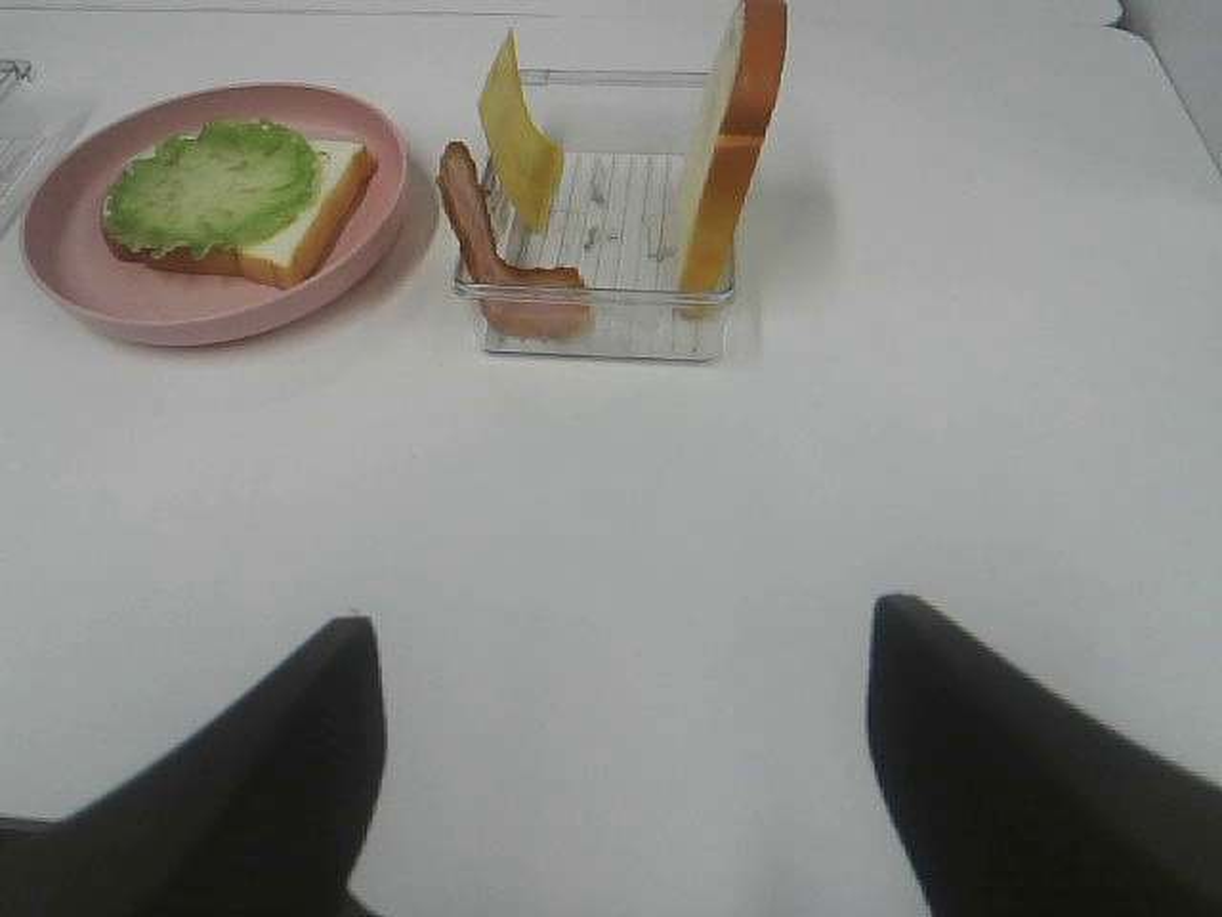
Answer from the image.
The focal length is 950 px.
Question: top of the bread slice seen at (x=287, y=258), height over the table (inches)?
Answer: 1.0 inches.

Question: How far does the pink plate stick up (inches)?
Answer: 1.2 inches.

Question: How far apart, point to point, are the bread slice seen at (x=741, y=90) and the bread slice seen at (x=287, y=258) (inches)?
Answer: 9.7 inches.

